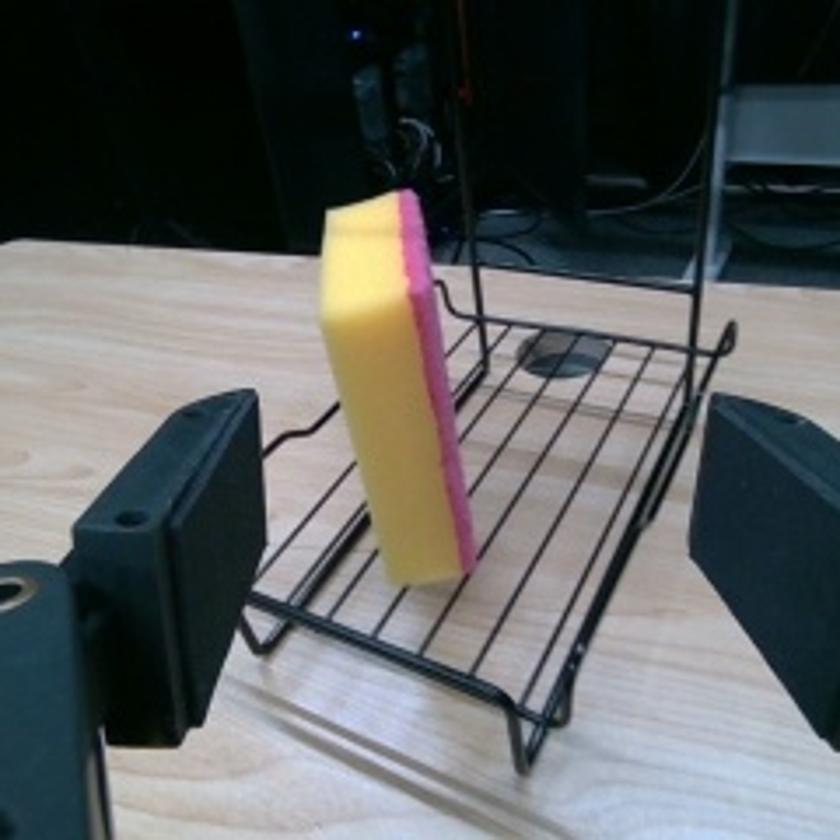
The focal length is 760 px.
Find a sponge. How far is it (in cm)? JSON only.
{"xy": [379, 320], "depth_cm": 19.3}
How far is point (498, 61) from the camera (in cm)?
154.5
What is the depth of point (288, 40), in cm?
121.1
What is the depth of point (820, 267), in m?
1.603
